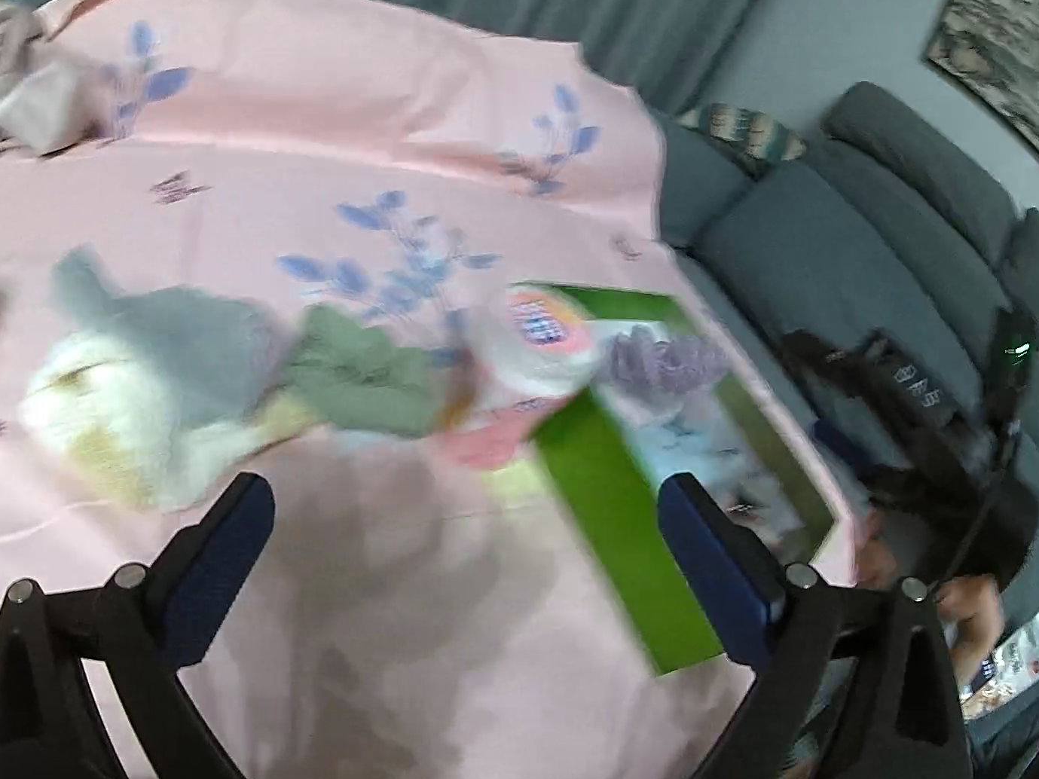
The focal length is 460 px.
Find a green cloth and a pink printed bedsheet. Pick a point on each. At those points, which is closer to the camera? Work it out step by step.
Green cloth: at (362, 381), depth ≈ 25.4 cm
Pink printed bedsheet: at (425, 654), depth ≈ 18.4 cm
Depths: 18.4 < 25.4
Closer: pink printed bedsheet
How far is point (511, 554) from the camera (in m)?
0.242
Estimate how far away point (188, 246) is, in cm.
30.6
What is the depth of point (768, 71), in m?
1.013
